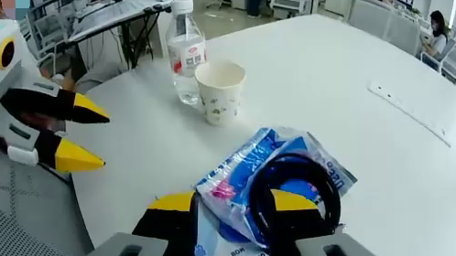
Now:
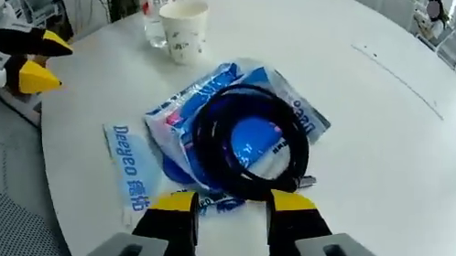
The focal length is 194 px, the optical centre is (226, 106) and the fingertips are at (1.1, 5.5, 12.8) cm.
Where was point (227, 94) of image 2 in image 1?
[272, 163]
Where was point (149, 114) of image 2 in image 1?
[199, 184]
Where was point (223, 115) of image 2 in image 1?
[272, 184]
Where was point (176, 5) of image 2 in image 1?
[212, 69]
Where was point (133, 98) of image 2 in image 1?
[173, 164]
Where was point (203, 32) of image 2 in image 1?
[239, 96]
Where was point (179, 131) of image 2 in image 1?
[239, 205]
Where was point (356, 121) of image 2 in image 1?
[376, 169]
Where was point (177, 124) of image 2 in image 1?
[233, 197]
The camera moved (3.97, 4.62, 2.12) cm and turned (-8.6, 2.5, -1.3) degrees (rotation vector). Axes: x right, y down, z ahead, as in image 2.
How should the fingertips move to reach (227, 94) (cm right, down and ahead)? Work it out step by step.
Same point in image 1: (272, 163)
Lens distortion: too large to triangulate
Depth by eye ≈ 19.8 cm
Right of the camera = (x - centre x) × depth / focal length = (227 - 226) × 19.8 / 194 = 0.1 cm
Down from the camera = (y - centre y) × depth / focal length = (94 - 106) × 19.8 / 194 = -1.2 cm
From the fingertips = (right, down, depth) - fingertips = (0.1, -1.2, 19.8) - (1.1, 5.5, 12.8) = (-1.0, -6.7, 7.0) cm
Between the fingers? no
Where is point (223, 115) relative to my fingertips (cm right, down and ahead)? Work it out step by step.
Same point in image 1: (272, 184)
Lens distortion: too large to triangulate
Depth by eye ≈ 18.3 cm
Right of the camera = (x - centre x) × depth / focal length = (223 - 226) × 18.3 / 194 = -0.3 cm
Down from the camera = (y - centre y) × depth / focal length = (115 - 106) × 18.3 / 194 = 0.8 cm
From the fingertips = (right, down, depth) - fingertips = (-0.3, 0.8, 18.3) - (1.1, 5.5, 12.8) = (-1.4, -4.7, 5.5) cm
Between the fingers? no
